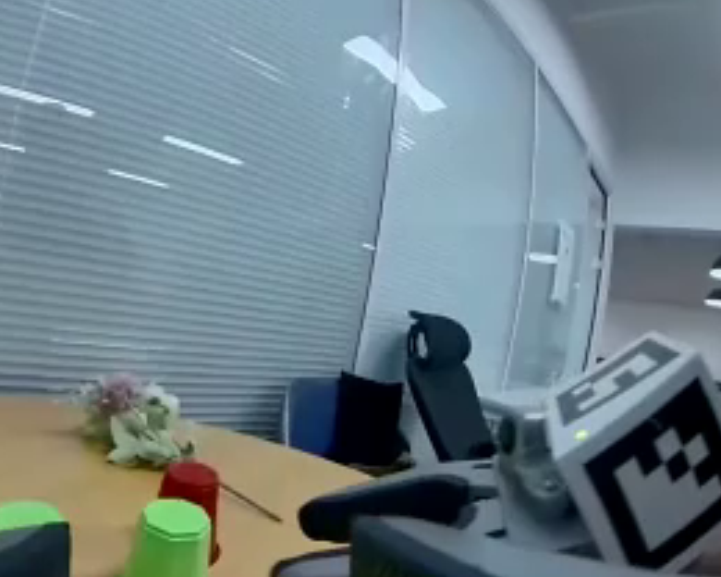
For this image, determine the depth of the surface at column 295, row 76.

96.5 cm

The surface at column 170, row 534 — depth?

21.6 cm

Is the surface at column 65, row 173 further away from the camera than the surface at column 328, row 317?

no

